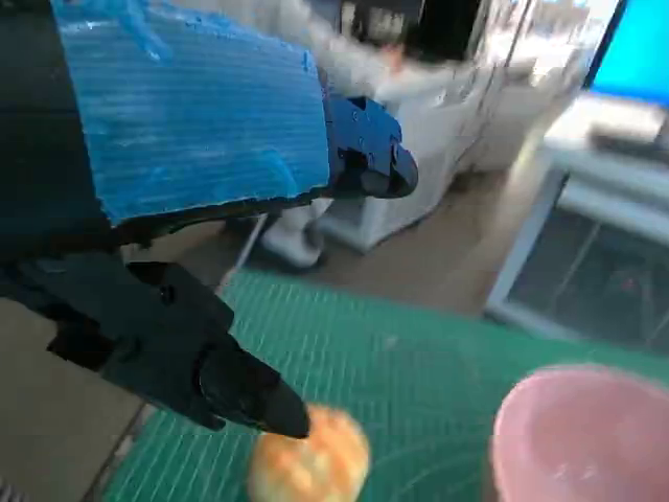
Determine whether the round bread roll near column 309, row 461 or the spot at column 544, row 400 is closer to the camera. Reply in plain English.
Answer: Looking at the round bread roll near column 309, row 461 and the spot at column 544, row 400, what sits nearer the lens is the round bread roll near column 309, row 461.
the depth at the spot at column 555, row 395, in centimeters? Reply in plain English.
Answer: In this image, the depth of the spot at column 555, row 395 is roughly 26.9 cm.
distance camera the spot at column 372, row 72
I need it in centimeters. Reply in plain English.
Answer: The spot at column 372, row 72 is at a depth of 107.6 cm.
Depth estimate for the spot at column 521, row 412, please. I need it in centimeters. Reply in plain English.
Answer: Along the camera's viewing axis, the spot at column 521, row 412 is 26.1 cm out.
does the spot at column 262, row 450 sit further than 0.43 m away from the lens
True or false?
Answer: false
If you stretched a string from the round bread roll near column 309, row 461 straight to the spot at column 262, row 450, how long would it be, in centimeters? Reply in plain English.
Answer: The straight-line distance between the round bread roll near column 309, row 461 and the spot at column 262, row 450 is 2.9 cm.
